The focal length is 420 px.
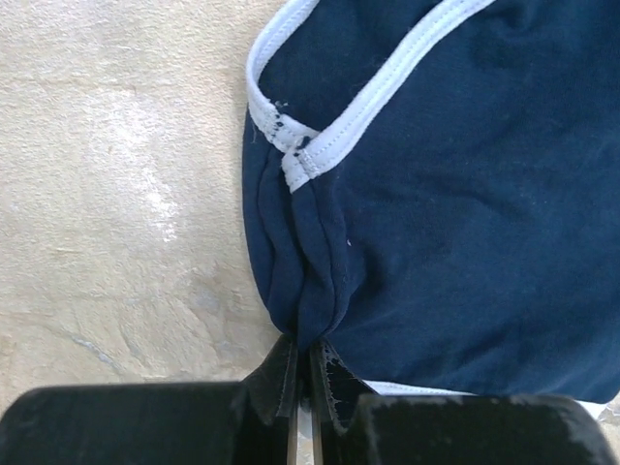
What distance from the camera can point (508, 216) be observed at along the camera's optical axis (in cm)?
13.2

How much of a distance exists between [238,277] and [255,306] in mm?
13

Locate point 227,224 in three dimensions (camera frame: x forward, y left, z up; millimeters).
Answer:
(134, 26, 3)

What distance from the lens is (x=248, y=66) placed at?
4.40 inches

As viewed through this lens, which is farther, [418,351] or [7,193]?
[418,351]

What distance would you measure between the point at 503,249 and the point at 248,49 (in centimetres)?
10.0

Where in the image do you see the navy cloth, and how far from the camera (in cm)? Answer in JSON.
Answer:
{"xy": [494, 194], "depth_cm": 12.9}

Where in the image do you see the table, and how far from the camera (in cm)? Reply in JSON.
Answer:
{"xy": [68, 194], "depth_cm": 12.7}

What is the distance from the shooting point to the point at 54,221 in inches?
5.09

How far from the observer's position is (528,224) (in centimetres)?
13.4

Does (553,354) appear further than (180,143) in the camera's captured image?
Yes

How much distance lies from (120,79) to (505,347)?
5.97 inches

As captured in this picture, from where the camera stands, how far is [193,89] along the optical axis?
11.9cm

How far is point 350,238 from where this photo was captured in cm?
13.2

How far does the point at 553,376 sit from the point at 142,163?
157 mm

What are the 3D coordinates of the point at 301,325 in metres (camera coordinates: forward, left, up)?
(0.134, 0.003, -0.029)

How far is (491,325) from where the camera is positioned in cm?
14.7

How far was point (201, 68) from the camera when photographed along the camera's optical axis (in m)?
0.117
